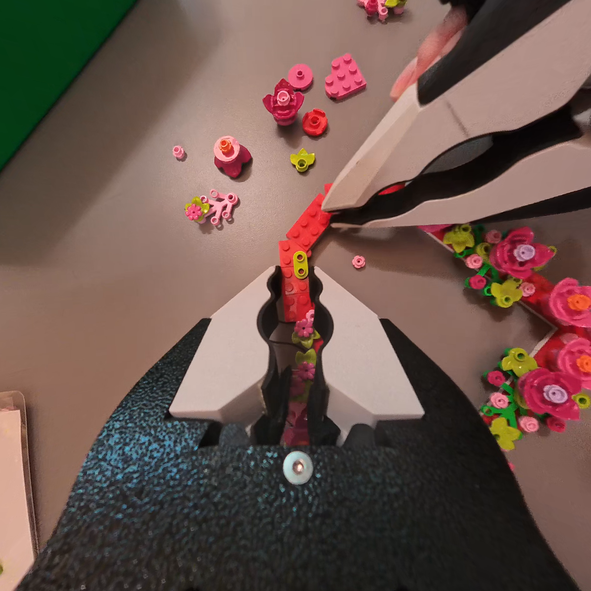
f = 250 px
* **camera depth of the point at column 552, row 297:** 12 cm.
* **camera range to the point at column 181, row 315:** 16 cm.
* **the curved red brick strip at column 307, row 223 distance to camera:** 14 cm.
